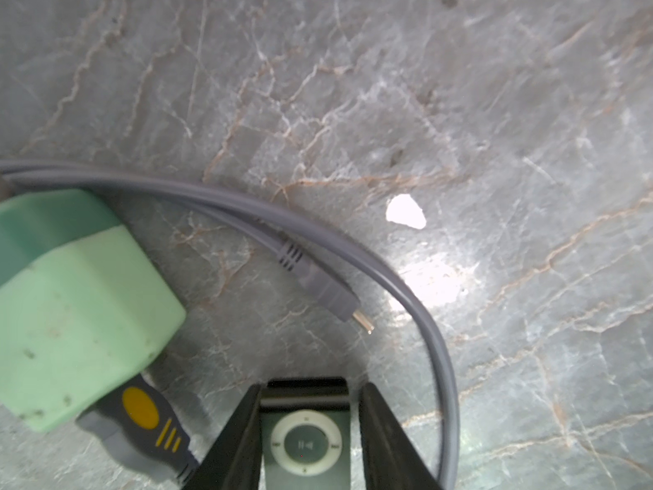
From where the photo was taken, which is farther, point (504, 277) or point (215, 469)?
point (504, 277)

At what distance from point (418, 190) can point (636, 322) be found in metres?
0.077

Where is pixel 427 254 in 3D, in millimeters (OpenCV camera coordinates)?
(28, 3, 80)

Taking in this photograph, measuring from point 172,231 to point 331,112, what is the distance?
2.04 inches

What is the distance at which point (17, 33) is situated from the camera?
6.0 centimetres

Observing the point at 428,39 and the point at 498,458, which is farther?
the point at 498,458

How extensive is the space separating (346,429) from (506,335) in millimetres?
54

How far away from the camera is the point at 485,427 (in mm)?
96

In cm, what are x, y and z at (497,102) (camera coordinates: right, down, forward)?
(4.2, -3.3, 7.1)

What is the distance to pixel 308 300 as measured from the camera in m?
0.080

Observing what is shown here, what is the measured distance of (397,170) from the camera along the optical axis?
7.4 cm

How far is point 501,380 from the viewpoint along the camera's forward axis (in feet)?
0.299

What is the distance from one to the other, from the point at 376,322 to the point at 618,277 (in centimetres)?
6.9

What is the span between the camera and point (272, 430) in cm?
7.5

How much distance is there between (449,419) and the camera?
91mm

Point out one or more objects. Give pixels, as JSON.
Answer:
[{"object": "green adapter", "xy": [42, 305]}, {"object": "grey cable", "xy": [387, 278]}]

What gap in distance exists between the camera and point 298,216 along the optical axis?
7.4 centimetres
